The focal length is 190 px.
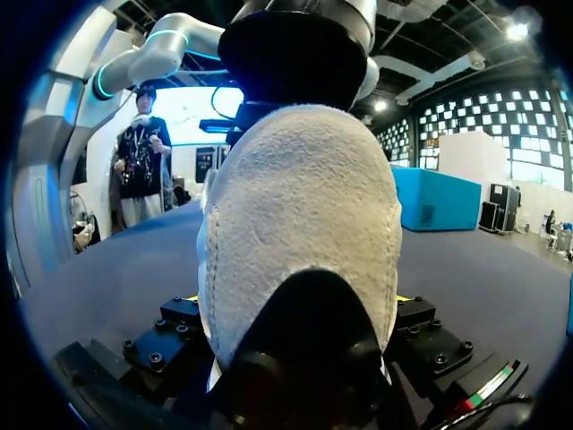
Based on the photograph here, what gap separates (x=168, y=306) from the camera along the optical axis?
6.5 cm

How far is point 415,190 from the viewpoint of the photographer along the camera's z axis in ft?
1.169

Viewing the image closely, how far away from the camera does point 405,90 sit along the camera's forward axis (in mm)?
4296

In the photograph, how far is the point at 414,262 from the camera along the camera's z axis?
0.224 meters

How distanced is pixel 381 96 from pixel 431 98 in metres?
1.831

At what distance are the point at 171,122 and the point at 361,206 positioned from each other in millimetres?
2178

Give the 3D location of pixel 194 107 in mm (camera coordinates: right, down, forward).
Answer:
(-1068, -1149, 1462)

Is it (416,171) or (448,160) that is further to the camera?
(448,160)

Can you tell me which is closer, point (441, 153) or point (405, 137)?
point (441, 153)

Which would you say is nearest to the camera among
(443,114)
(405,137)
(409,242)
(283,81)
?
(283,81)

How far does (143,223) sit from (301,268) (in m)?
0.471

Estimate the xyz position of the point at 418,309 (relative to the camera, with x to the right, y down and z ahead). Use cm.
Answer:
(5.4, 4.0, 6.6)

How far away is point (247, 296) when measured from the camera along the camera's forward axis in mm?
49

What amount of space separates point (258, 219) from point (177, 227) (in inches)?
14.51

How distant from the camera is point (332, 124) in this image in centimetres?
5.6

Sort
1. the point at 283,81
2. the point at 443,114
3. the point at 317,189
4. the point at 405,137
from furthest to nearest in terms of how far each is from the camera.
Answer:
1. the point at 405,137
2. the point at 443,114
3. the point at 283,81
4. the point at 317,189

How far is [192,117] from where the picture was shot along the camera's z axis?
58.72 inches

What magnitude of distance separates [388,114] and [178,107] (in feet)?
22.369

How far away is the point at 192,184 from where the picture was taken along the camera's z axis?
3.922 m

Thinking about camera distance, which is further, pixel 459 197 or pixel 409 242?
pixel 459 197

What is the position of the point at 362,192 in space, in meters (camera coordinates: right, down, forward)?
(0.020, -0.009, 0.056)

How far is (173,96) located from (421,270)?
2.356 meters

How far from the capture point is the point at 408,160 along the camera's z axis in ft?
18.361
